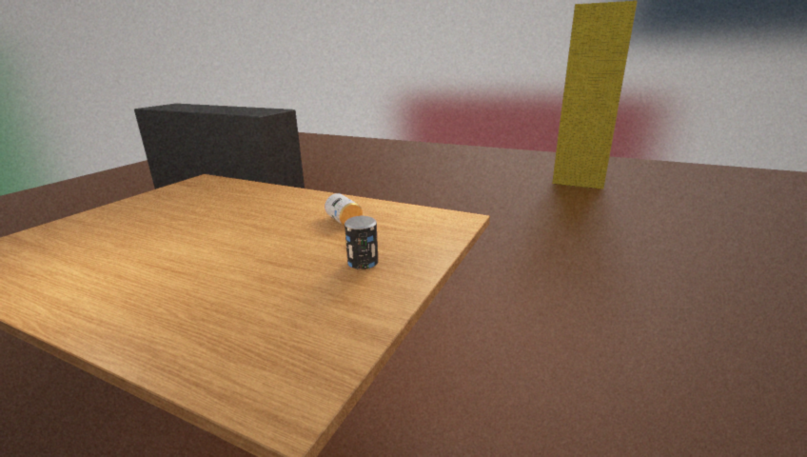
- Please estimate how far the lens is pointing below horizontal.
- Roughly 23 degrees
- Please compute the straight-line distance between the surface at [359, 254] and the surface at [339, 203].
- Roughly 0.29 m
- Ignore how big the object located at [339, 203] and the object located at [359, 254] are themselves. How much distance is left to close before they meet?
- Roughly 0.18 m
